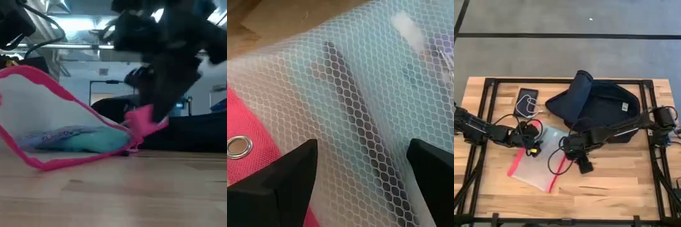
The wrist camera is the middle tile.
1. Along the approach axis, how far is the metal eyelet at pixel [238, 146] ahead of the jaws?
0.009m
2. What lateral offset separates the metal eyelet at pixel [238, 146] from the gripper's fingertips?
left 0.071m
